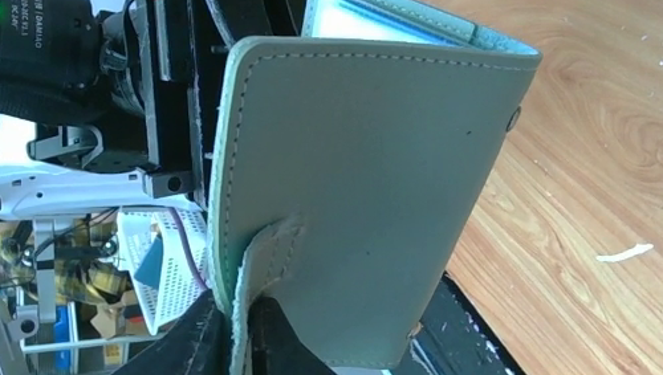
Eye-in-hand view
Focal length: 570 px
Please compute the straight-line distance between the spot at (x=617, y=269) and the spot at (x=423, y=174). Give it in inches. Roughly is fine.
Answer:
10 in
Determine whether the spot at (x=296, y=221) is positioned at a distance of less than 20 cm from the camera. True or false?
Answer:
True
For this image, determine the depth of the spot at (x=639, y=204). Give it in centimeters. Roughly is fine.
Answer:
Close to 33 cm.
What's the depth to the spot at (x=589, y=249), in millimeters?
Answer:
354 mm.
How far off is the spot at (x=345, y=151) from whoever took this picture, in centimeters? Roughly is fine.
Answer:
The depth is 13 cm.
